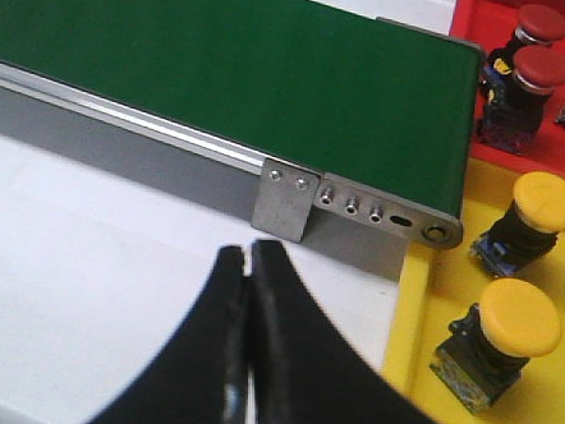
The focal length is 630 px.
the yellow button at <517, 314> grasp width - 3.5cm
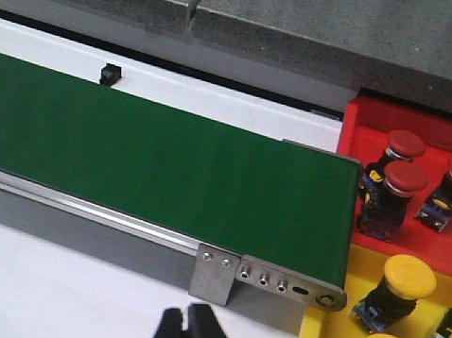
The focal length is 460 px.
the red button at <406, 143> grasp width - 3.4cm
